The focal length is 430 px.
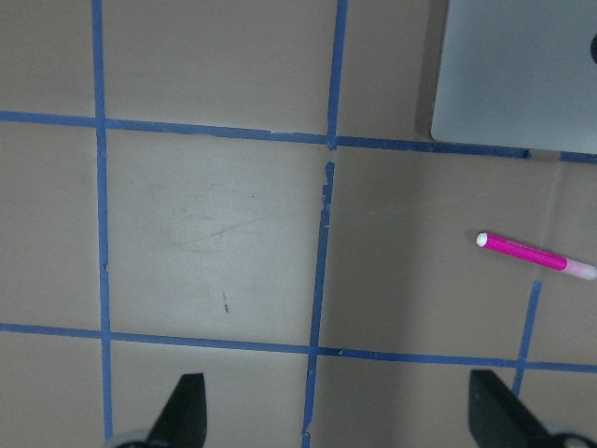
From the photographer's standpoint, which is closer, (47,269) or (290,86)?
(290,86)

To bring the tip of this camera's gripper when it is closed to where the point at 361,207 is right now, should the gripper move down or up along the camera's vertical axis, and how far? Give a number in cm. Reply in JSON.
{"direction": "up", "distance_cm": 7.7}

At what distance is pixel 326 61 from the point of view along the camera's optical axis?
430 millimetres

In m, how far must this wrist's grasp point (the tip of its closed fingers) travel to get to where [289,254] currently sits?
0.316

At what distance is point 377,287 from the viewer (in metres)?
0.480

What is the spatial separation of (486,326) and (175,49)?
1.460 feet

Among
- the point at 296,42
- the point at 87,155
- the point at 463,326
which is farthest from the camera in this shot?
the point at 463,326

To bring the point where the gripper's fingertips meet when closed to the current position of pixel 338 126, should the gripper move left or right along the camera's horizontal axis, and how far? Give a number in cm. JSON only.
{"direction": "right", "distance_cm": 2.6}

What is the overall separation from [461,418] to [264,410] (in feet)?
0.768

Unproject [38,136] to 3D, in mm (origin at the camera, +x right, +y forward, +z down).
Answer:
(-275, 452, -93)

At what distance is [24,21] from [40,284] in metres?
0.276

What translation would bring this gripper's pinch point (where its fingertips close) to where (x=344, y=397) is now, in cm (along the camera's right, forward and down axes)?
(3.9, 35.0, 14.5)

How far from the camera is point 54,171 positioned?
46.0cm

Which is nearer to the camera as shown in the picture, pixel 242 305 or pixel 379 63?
pixel 379 63

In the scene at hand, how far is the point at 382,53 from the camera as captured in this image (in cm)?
42.8

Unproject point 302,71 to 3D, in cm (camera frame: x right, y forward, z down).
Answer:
(0.2, 43.3, -15.4)

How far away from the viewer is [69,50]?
1.420 feet

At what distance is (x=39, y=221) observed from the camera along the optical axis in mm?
472

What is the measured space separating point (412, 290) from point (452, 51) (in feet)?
0.817

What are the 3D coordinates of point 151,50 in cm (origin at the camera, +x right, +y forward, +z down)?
(-14.9, 43.1, -17.4)

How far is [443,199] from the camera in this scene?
1.501 ft

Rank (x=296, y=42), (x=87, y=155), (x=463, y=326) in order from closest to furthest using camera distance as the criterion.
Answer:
1. (x=296, y=42)
2. (x=87, y=155)
3. (x=463, y=326)

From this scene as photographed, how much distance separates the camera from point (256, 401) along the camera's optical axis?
51.4 centimetres

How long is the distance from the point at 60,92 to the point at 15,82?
0.047 m

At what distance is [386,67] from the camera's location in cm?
43.1

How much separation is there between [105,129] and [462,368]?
1.551 ft
